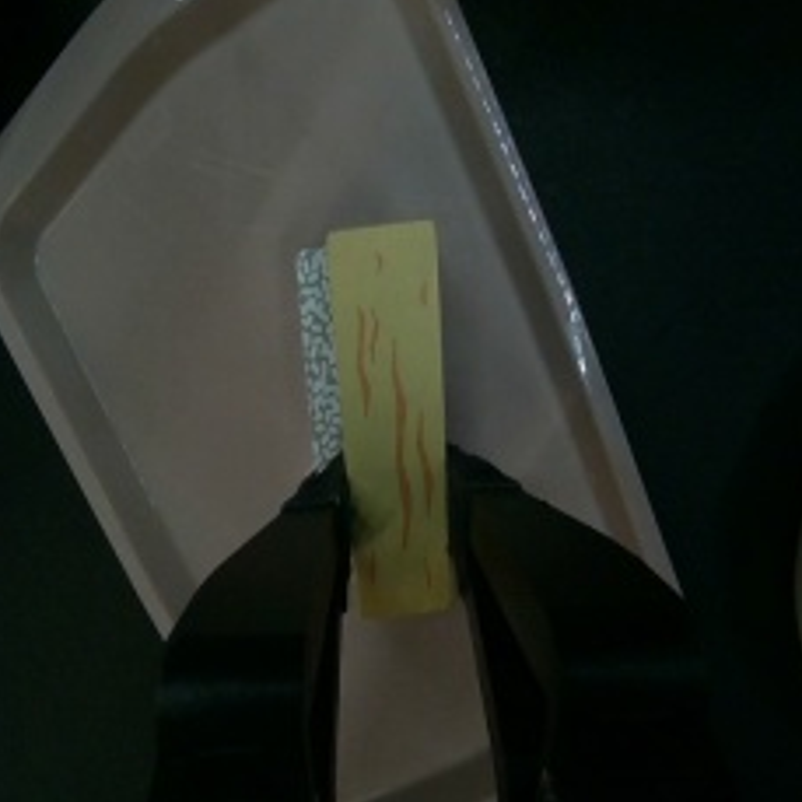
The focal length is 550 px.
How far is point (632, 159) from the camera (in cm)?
15.0
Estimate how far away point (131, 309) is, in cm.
16.5
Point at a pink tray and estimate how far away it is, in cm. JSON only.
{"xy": [169, 218], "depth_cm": 16.0}
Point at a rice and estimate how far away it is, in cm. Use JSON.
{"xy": [316, 351], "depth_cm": 14.3}
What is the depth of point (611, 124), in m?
0.15
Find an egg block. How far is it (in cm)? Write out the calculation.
Location: (386, 393)
Edge pixels: (344, 423), (442, 417)
Span in the image = sqrt((442 - 344)^2 + (423 - 417)^2) = 98 px
Real span: about 2.2 cm
Depth = focal length * real span / span in the image = 550 * 2.2 / 98 = 12.3 cm
